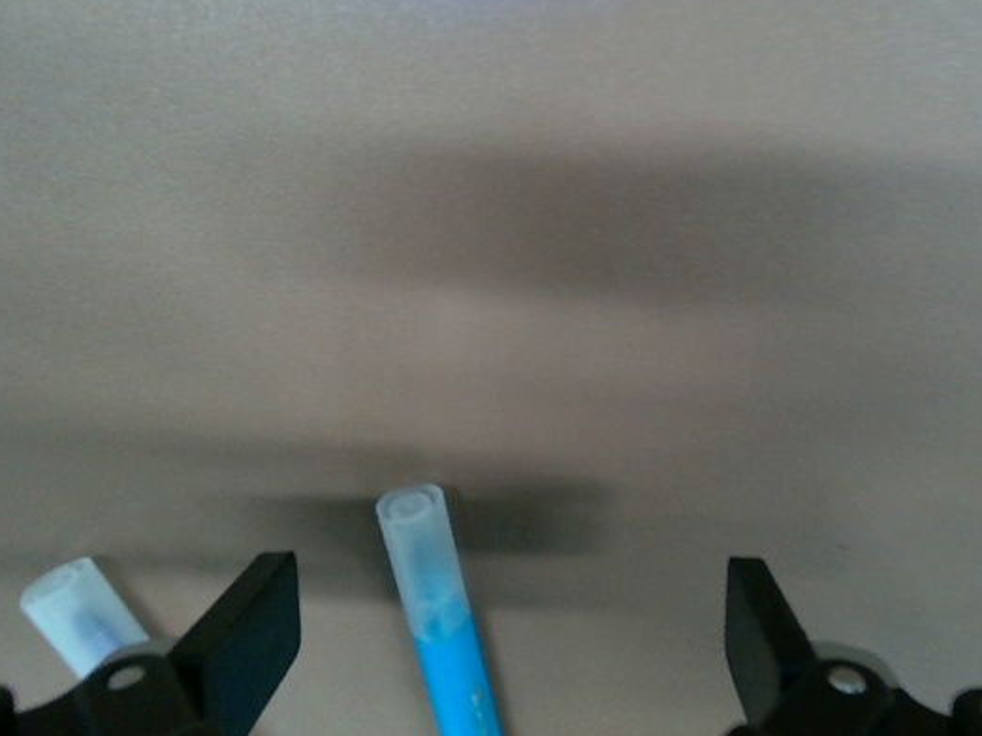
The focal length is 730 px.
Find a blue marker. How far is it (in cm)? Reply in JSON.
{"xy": [443, 637], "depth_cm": 17.7}
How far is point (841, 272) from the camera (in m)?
0.165
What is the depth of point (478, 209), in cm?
15.4
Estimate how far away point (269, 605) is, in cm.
13.5
